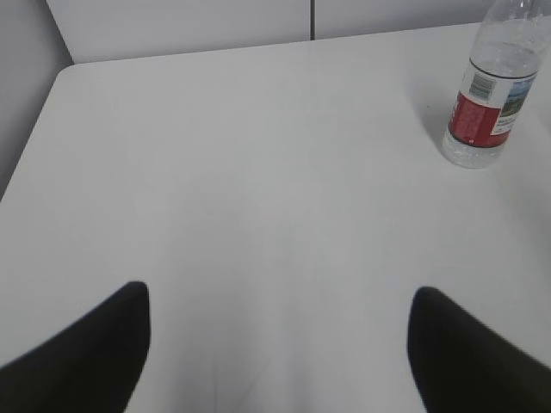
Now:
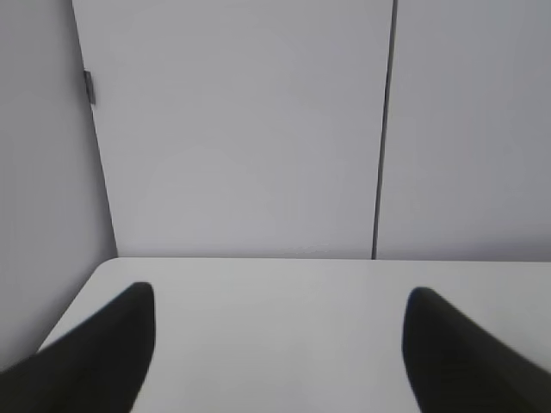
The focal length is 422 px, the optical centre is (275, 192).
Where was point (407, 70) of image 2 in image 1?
out of view
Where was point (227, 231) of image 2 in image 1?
[173, 26]
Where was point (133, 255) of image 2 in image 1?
[89, 60]
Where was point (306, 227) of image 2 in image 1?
[248, 14]
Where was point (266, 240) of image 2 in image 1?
[212, 32]
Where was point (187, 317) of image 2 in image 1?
[151, 104]
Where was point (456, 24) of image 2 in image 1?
out of view
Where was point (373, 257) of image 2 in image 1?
[312, 37]
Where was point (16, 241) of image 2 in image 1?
out of view
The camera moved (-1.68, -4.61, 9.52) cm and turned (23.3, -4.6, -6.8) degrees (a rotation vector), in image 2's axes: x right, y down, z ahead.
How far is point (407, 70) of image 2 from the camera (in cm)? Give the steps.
Match in image 1: out of view, so can't triangulate
Depth by eye ≈ 54.0 cm
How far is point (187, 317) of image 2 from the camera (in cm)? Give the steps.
Match in image 1: (151, 104)
Lens distortion: small
With the camera's turn undone = (151, 104) rotated by (-23.3, 4.6, 6.8) degrees = (189, 266)
Shift in y = 266 − 317 = -51 px
Pixels from centre = 266 − 192 = 74 px
Depth = (focal length × move down − pixels from centre × move ahead) ÷ shift = (422 × (-4.61) − 74 × 9.52) ÷ (-51) = (-1945.42 − 704.48) ÷ (-51) = -2649.9 ÷ (-51) = 52.0 cm
